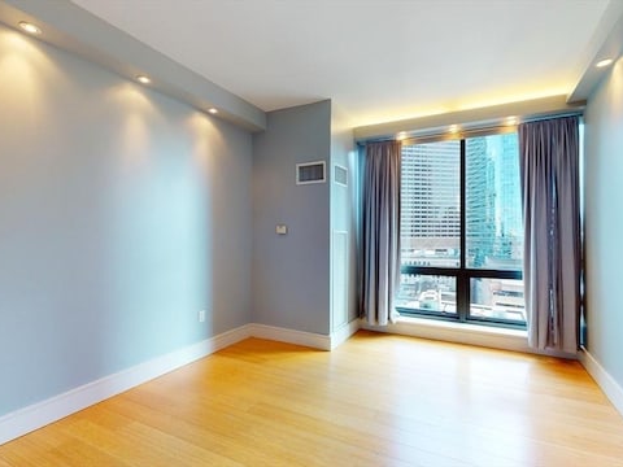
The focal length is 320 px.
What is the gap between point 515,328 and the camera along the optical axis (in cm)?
341

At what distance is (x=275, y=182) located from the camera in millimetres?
3855

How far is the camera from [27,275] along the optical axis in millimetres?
2188

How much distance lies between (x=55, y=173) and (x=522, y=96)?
4086 millimetres

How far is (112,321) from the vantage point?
8.63 feet

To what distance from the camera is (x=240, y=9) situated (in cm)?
212

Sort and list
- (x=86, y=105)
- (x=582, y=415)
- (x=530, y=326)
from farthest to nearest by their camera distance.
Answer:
(x=530, y=326), (x=86, y=105), (x=582, y=415)

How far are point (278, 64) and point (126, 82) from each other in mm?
1233

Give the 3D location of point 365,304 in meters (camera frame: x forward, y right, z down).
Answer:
(4.07, 0.71, 0.90)

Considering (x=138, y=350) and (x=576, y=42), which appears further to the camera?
(x=138, y=350)

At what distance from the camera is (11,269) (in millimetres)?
2113

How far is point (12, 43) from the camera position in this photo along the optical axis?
2.11m

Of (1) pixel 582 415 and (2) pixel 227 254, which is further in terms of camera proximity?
(2) pixel 227 254

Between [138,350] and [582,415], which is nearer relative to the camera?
[582,415]

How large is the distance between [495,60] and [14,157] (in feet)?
11.4

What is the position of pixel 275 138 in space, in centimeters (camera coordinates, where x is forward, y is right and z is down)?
(384, -40, -113)

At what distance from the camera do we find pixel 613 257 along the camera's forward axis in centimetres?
224

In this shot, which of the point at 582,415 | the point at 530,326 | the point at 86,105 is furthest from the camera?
the point at 530,326

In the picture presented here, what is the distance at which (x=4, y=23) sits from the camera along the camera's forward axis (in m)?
2.07

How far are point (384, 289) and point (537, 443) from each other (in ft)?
7.21

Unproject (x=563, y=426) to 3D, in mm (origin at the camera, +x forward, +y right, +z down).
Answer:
(1958, 1650, 1255)

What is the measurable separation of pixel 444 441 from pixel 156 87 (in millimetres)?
3441

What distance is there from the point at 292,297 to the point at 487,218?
243cm
